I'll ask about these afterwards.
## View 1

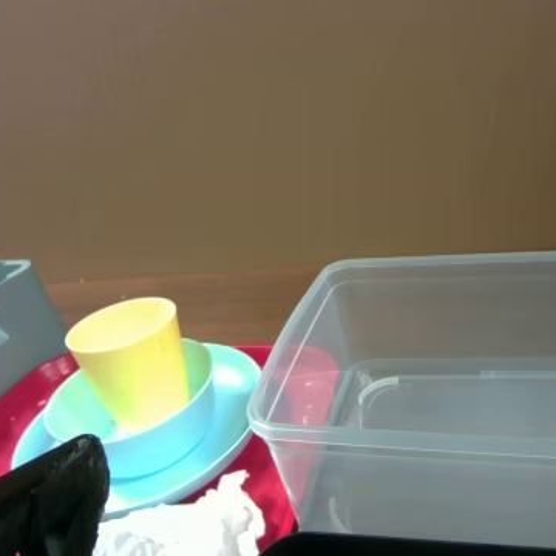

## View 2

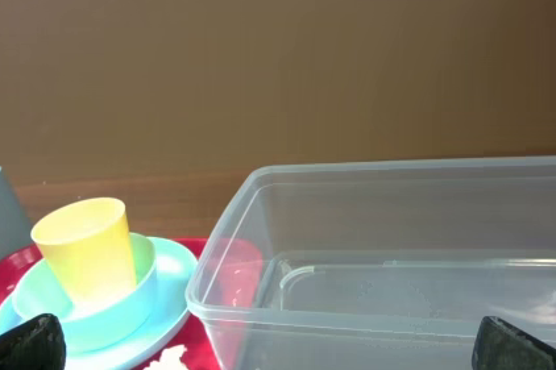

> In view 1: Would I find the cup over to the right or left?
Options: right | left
left
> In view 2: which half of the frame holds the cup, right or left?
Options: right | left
left
